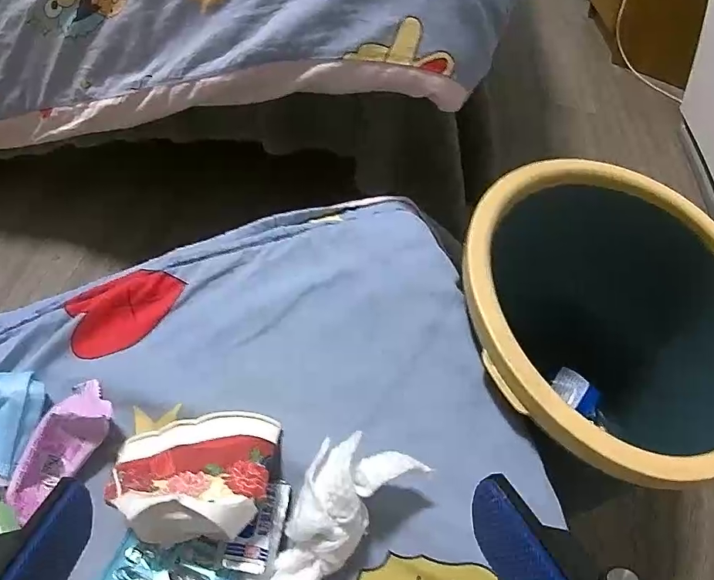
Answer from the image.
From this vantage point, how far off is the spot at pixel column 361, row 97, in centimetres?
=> 46.0 cm
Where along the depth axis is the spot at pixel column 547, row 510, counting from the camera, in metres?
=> 0.222 m
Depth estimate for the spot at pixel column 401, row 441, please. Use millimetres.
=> 250 mm
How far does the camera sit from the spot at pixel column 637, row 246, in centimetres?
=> 37.3 cm
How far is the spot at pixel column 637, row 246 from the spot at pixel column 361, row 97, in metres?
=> 0.300 m
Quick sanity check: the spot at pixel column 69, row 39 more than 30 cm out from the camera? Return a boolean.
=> True
